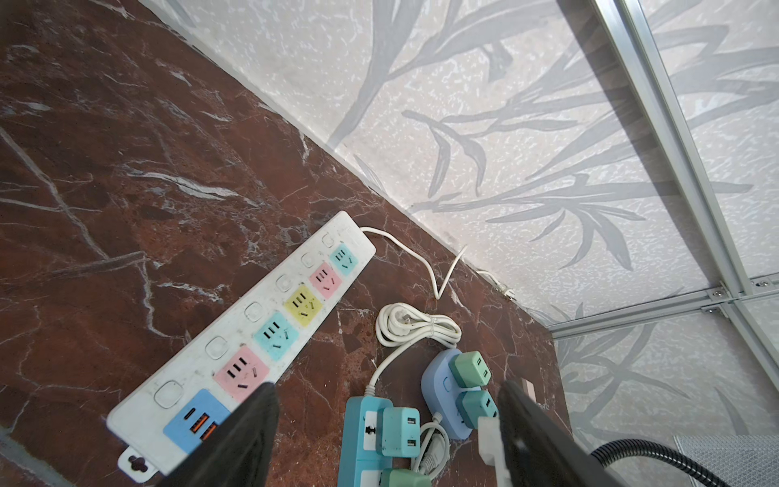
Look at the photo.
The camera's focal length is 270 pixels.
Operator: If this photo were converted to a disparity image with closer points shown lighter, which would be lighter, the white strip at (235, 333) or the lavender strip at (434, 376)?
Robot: the white strip
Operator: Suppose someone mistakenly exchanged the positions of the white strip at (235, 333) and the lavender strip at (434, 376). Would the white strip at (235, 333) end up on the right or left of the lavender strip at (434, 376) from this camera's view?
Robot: right
